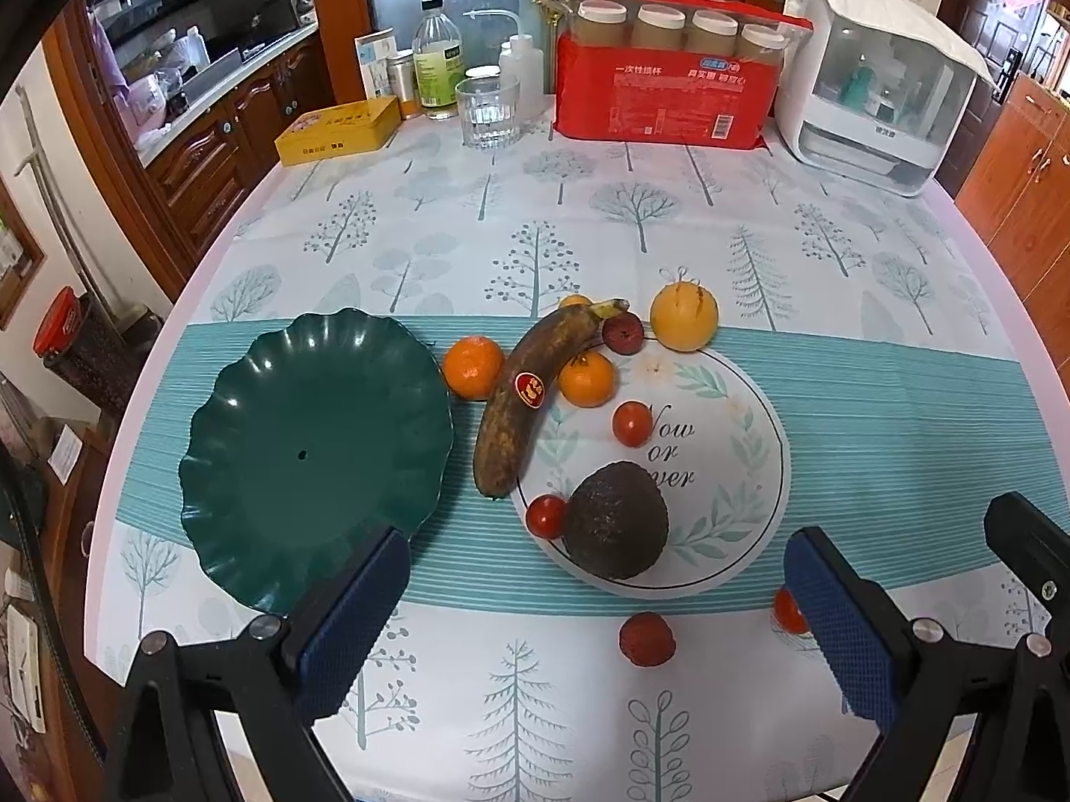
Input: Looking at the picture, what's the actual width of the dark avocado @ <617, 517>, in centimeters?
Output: about 6.0 centimeters
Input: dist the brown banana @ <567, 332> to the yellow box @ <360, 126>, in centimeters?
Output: about 48.9 centimeters
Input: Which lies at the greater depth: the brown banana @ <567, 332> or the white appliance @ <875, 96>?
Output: the white appliance
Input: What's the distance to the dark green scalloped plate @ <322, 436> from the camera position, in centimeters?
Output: about 30.0 centimeters
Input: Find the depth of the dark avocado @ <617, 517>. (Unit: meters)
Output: about 0.237 meters
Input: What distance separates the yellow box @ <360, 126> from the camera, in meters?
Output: about 0.492 meters
